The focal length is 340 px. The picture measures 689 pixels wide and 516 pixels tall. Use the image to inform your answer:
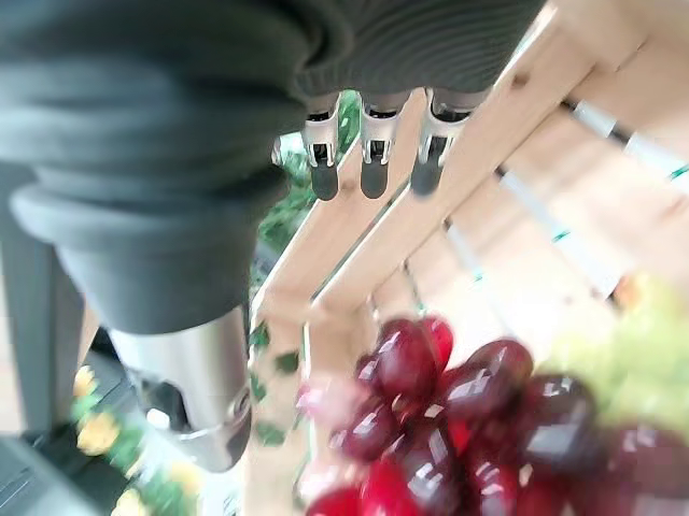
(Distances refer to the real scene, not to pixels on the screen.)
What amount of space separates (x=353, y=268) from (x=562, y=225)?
0.740 ft

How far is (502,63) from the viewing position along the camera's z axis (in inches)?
3.06

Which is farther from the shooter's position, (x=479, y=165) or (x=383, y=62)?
(x=479, y=165)

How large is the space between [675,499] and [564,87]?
340 mm

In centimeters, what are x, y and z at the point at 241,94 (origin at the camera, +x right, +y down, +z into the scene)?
(-1.3, -2.6, 5.0)

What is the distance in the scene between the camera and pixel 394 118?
148 mm

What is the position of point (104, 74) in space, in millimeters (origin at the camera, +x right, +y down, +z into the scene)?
(-27, -24, 41)

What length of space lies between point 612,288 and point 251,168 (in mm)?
302

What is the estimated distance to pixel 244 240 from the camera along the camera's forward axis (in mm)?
68

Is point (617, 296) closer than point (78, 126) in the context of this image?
No

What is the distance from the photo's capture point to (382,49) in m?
0.066

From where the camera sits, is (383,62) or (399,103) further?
(399,103)

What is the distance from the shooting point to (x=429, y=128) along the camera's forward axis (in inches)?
5.52

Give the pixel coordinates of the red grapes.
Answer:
[452,407]

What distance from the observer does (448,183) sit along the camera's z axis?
37.4 cm

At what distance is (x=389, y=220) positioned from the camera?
1.295 ft

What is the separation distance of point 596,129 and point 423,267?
0.208 meters

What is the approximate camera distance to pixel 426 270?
0.418 meters
